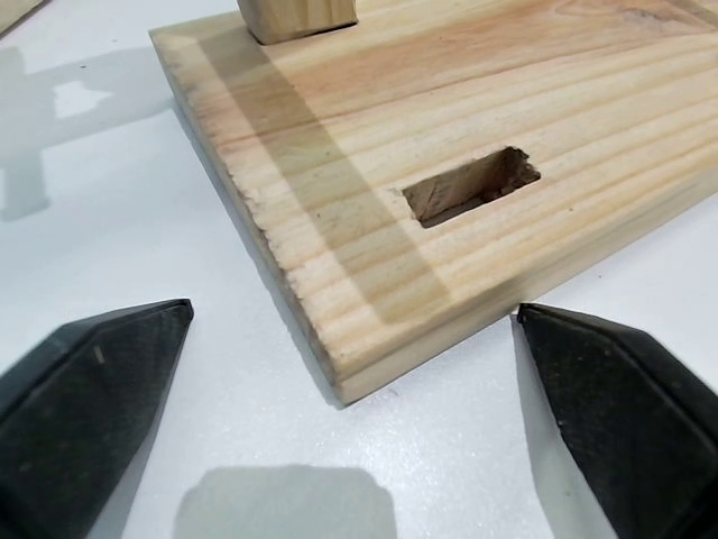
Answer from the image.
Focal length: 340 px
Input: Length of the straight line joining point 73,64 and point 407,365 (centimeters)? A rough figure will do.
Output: about 22 cm
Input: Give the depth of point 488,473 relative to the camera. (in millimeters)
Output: about 84 mm
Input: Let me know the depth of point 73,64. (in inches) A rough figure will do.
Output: about 7 in
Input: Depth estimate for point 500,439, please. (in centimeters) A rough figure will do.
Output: about 9 cm
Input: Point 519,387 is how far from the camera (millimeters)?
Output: about 94 mm
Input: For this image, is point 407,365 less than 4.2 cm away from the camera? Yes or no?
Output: no
